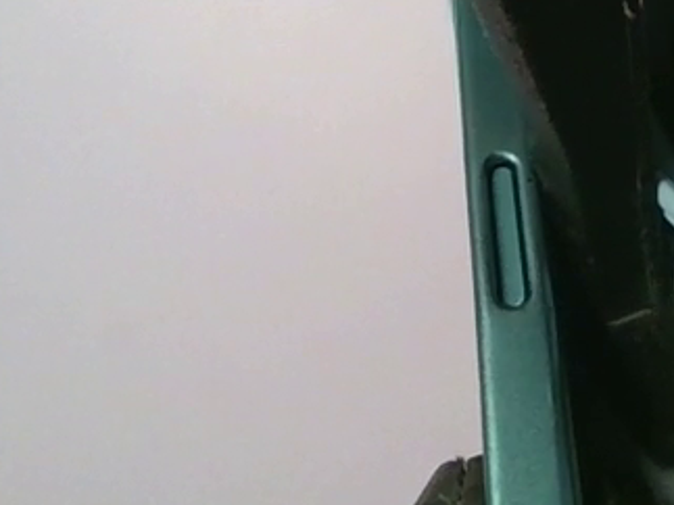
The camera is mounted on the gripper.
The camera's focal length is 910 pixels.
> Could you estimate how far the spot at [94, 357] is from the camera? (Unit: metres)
0.546 m
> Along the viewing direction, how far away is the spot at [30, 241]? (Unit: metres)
0.543 m
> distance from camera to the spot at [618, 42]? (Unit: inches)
3.2 in
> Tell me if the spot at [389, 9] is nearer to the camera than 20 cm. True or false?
false
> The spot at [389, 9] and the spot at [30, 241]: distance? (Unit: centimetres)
24.6 cm
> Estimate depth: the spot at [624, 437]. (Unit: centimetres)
9.3 cm
